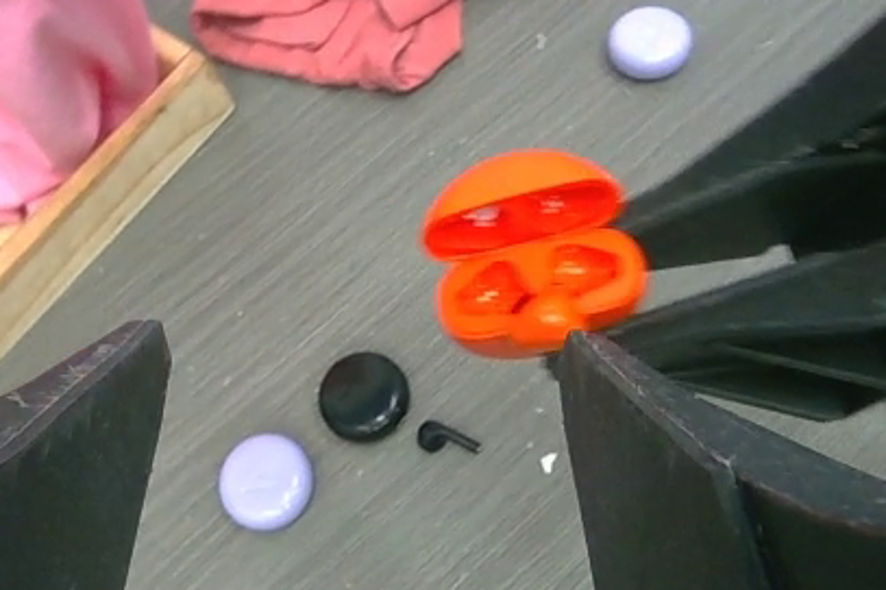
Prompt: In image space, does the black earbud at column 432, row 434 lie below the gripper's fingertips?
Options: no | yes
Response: yes

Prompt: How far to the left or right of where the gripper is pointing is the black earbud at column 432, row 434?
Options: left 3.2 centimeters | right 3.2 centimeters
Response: right 3.2 centimeters

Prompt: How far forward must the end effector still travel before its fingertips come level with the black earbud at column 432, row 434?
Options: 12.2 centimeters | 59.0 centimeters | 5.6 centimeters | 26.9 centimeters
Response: 12.2 centimeters

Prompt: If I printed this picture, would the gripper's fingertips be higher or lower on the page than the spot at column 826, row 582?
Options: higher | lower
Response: higher

